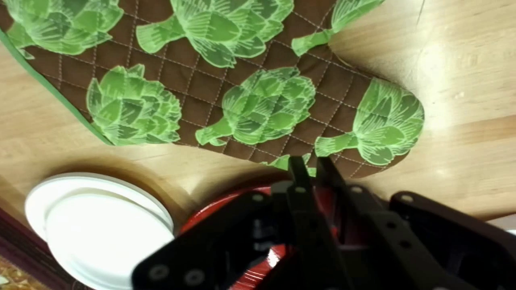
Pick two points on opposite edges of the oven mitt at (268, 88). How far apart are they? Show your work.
Real span: about 25.9 cm
Edges: (47, 88), (403, 88)
Span in the image = 403 - 47 = 356 px
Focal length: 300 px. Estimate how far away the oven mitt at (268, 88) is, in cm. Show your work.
Distance = focal length * real span / span in the image = 300 * 25.9 / 356 = 21.8 cm
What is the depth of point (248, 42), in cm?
18.9
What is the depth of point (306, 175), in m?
0.143
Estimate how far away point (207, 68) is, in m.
0.199
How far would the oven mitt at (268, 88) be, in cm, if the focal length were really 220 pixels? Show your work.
Distance = focal length * real span / span in the image = 220 * 25.9 / 356 = 16.0 cm
